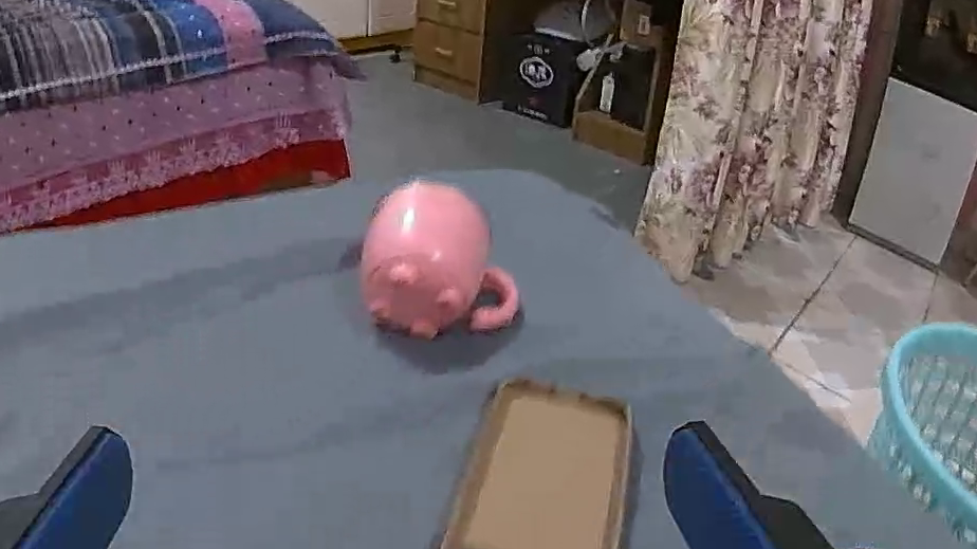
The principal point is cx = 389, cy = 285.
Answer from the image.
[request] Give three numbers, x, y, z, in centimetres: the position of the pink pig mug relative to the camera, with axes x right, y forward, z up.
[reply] (1.8, 36.7, -0.9)
